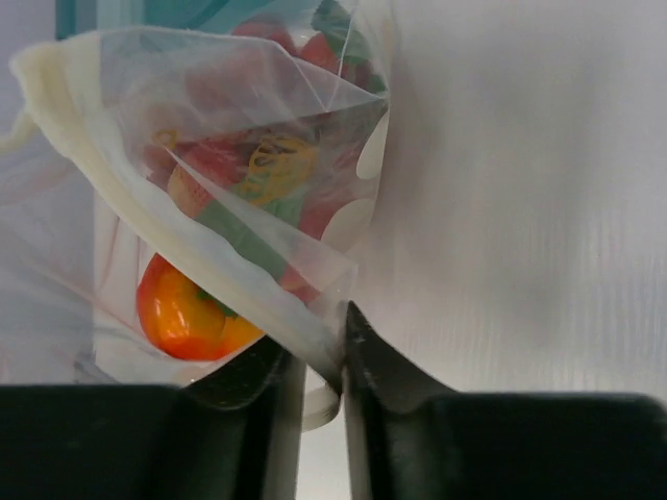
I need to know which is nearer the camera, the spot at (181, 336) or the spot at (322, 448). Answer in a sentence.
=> The spot at (181, 336) is the nearer one.
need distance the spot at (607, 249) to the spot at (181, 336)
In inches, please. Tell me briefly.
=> approx 7.0 inches
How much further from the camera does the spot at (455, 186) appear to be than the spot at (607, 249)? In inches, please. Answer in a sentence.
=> The gap is 1.9 inches.
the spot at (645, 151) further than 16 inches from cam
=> No
